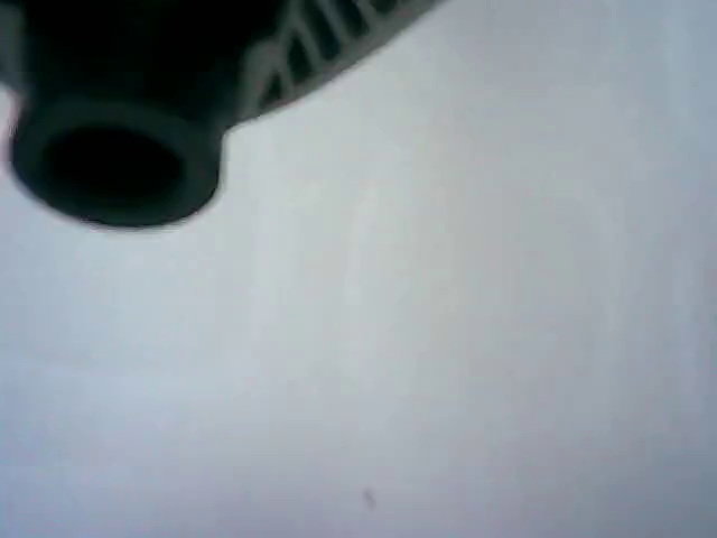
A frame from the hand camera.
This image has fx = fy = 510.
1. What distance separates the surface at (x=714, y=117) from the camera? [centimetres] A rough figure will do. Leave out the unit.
19
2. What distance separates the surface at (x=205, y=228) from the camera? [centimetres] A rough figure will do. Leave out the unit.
22
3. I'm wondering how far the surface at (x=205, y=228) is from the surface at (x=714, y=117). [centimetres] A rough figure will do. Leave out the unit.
21
